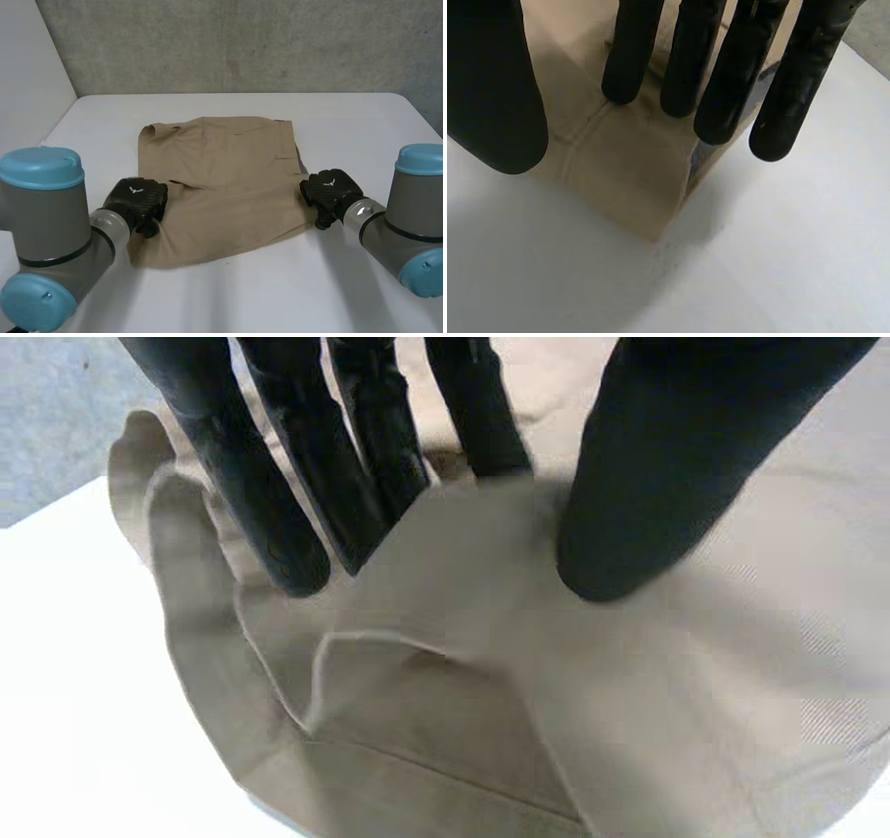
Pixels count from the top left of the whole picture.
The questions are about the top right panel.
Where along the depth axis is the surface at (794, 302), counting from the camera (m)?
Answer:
0.16 metres
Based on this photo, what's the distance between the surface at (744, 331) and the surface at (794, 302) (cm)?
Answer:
3 centimetres
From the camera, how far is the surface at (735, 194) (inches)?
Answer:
7 inches
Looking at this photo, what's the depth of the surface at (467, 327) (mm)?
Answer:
103 millimetres
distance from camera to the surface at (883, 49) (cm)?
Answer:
58 centimetres
